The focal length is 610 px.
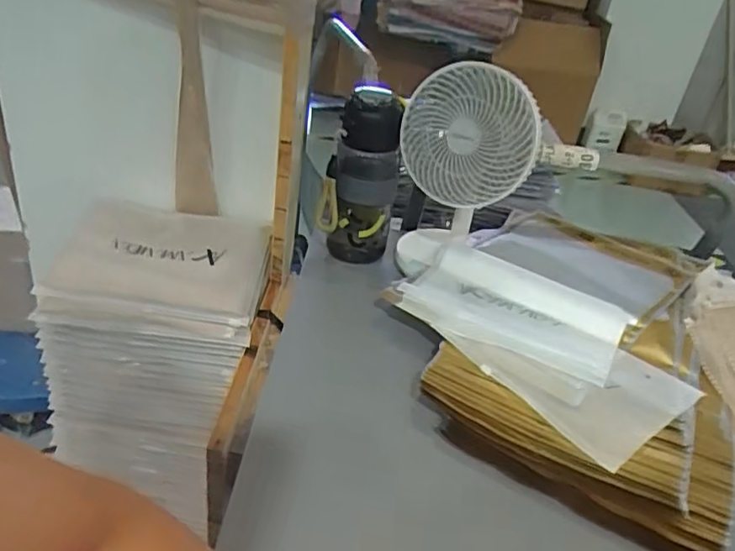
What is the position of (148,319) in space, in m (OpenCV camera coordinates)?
(-0.228, 0.046, 0.634)

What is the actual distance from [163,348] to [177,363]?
23mm

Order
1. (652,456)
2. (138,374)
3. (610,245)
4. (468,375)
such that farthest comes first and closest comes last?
(610,245) → (138,374) → (468,375) → (652,456)

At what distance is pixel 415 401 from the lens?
60.9 centimetres

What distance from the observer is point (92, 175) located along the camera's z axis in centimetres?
73.5

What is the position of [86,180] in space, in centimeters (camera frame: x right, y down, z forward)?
(-34.1, -11.6, 73.8)

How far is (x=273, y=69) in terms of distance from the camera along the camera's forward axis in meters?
0.620

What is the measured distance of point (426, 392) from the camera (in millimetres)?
581

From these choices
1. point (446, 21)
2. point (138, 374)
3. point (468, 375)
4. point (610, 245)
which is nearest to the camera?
point (468, 375)

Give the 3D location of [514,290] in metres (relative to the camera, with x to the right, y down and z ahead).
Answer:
(0.176, 0.018, 0.730)

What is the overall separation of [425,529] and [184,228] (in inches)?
16.88

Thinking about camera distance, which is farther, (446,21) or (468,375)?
(446,21)

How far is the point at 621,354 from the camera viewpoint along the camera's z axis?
67.5 cm

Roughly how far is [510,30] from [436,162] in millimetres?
2160

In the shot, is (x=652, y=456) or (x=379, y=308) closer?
(x=652, y=456)

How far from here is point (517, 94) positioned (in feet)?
2.217

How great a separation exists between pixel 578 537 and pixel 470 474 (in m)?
0.102

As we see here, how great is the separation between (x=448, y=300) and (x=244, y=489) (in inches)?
11.66

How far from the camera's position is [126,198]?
742 mm

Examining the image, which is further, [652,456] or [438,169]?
[438,169]

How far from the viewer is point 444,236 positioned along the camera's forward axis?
2.701ft

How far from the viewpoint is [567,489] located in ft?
1.712

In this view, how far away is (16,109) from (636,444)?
29.68 inches
